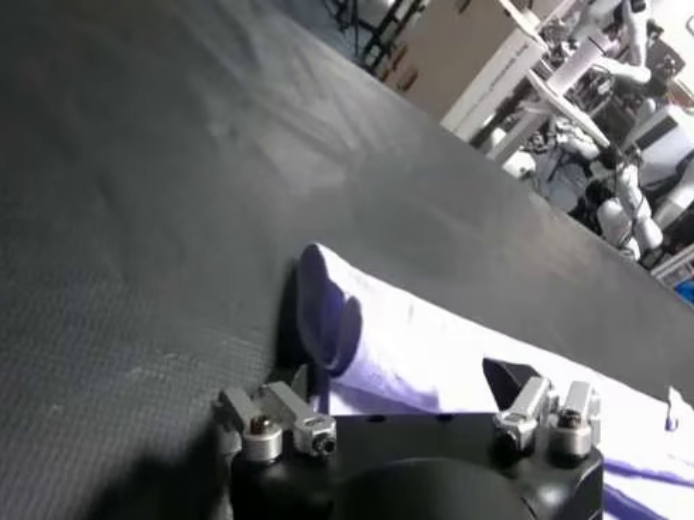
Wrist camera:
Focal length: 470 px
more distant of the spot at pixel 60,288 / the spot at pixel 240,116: the spot at pixel 240,116
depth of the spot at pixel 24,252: 18.6 cm
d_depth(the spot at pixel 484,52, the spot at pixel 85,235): 98.4 cm
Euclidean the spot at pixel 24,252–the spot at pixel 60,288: 2.0 cm
